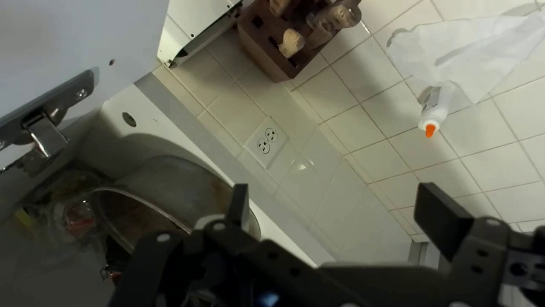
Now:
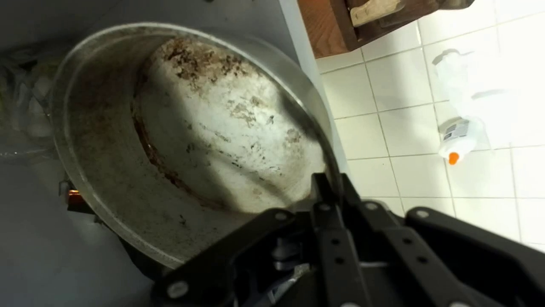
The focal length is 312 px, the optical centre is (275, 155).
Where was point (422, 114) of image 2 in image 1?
[398, 93]
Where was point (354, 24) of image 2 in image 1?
[286, 56]
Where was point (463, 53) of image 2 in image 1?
[410, 29]
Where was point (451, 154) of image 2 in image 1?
[427, 126]
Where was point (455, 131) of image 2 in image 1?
[429, 102]
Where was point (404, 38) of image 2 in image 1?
[354, 34]
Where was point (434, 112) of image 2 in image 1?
[408, 88]
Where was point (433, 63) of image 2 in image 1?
[387, 46]
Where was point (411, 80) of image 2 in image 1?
[376, 67]
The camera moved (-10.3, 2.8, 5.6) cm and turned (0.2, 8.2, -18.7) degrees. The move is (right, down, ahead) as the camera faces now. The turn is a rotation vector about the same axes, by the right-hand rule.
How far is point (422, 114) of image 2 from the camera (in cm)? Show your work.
Same point in image 1: (398, 93)
Lens distortion: small
Corrected for the turn = (398, 93) rotated by (-0.2, -8.2, 18.7) degrees = (362, 131)
Shift in x = 362 − 422 = -60 px
Pixels from centre = 362 − 275 = 87 px
Depth = (focal length × move right − pixels from centre × move ahead) / shift = (312 × (-10.3) − 87 × 5.6) / (-60) = (-3213.6 − 487.2) / (-60) = -3700.8 / (-60) = 61.7 cm
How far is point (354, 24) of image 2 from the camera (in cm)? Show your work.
Same point in image 1: (286, 56)
Lens distortion: small
Corrected for the turn = (286, 56) rotated by (-0.2, -8.2, 18.7) degrees = (273, 59)
Shift in x = 273 − 354 = -81 px
Pixels from centre = 273 − 275 = -2 px
Depth = (focal length × move right − pixels from centre × move ahead) / shift = (312 × (-10.3) − (-2) × 5.6) / (-81) = (-3213.6 − (-11.2)) / (-81) = -3202.4 / (-81) = 39.5 cm
